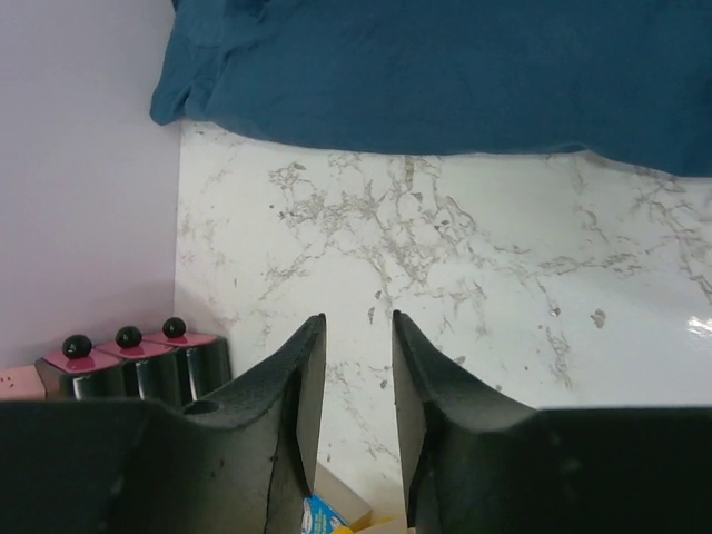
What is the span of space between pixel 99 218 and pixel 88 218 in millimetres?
13

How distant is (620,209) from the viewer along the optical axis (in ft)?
0.789

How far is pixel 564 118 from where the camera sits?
23.9cm

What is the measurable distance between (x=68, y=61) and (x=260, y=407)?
1.889 ft

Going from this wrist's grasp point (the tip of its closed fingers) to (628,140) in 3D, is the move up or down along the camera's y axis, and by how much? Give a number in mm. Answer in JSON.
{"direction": "up", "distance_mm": 83}

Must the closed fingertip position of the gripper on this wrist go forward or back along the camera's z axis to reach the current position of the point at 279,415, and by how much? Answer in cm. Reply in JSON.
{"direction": "back", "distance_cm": 7.7}

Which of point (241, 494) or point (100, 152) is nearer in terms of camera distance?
point (241, 494)

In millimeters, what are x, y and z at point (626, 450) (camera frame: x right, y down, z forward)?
(19, 13, 32)

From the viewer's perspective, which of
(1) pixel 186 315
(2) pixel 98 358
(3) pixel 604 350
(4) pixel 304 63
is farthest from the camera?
(1) pixel 186 315

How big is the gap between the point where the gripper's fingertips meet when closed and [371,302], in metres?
0.234

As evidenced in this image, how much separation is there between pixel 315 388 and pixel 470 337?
0.222 metres

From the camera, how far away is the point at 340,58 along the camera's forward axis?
358mm

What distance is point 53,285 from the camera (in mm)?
550

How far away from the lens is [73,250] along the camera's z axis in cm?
55.4

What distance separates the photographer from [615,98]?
22.4 centimetres

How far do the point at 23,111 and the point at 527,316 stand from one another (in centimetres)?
55.0

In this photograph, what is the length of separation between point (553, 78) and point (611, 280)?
0.120 metres

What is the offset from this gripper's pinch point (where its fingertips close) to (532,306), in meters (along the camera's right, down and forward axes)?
(0.112, 0.006, 0.132)

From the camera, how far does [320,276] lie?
0.425 metres

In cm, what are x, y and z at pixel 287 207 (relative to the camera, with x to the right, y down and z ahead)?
(-7.7, -6.3, 45.1)

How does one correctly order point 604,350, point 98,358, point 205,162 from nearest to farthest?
point 604,350 → point 98,358 → point 205,162

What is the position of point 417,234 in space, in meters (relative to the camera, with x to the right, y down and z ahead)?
(0.043, -0.027, 0.339)

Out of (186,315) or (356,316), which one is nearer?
(356,316)

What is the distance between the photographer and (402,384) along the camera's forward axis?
4.39 inches

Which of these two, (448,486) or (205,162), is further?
(205,162)

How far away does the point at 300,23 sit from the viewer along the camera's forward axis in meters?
0.384

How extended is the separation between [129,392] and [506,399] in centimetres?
49.9
